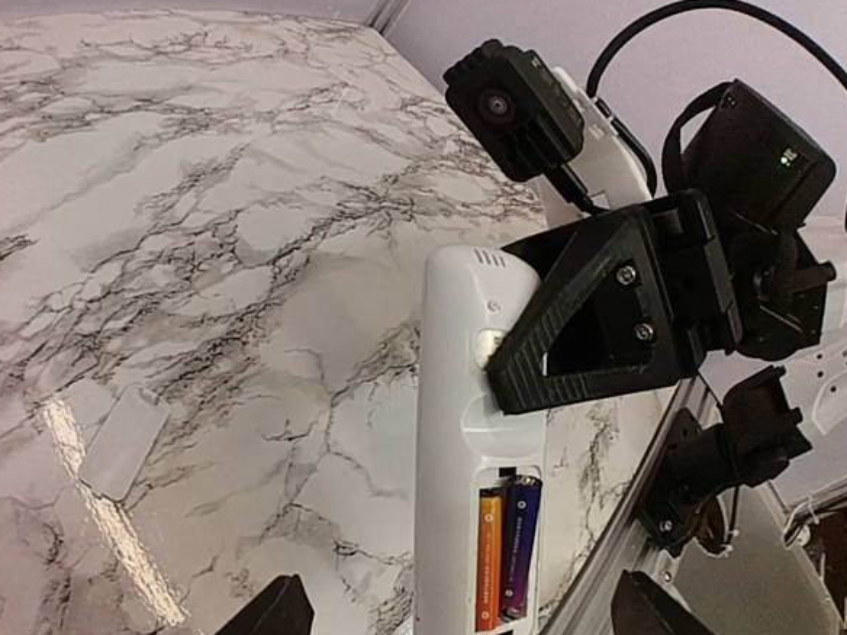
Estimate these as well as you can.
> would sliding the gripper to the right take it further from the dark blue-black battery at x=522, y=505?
No
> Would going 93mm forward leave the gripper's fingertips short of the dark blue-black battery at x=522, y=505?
No
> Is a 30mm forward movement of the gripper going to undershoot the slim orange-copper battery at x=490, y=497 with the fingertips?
Yes
